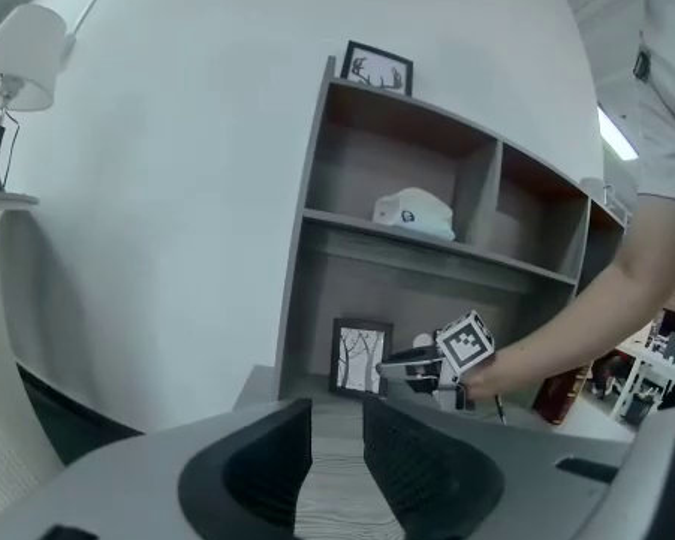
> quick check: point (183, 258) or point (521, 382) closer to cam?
point (521, 382)
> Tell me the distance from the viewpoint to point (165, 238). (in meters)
0.426m
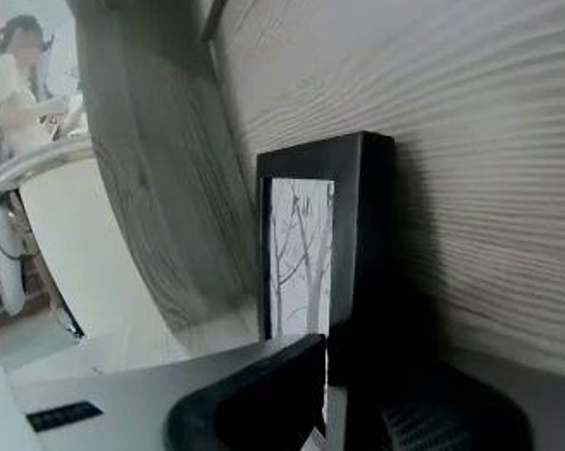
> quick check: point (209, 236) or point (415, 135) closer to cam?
point (415, 135)
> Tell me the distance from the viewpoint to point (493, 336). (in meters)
0.060m
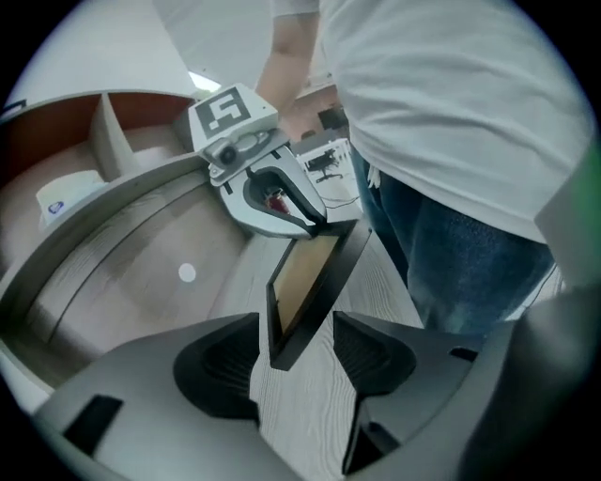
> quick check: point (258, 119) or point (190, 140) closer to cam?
point (258, 119)
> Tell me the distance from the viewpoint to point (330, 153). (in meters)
3.243m
